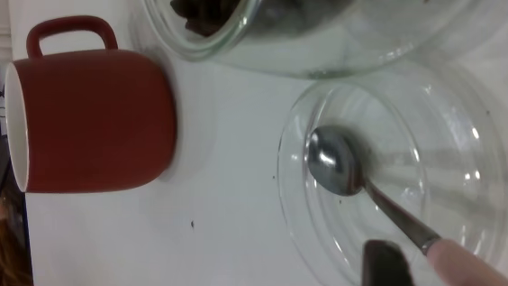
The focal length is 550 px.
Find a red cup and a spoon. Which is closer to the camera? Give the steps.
Red cup: at (90, 115), depth ≈ 31.5 cm
Spoon: at (339, 156), depth ≈ 20.6 cm
Comparison: 20.6 < 31.5
Answer: spoon
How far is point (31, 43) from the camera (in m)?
0.360
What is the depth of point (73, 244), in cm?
63.6
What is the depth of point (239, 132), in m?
0.285
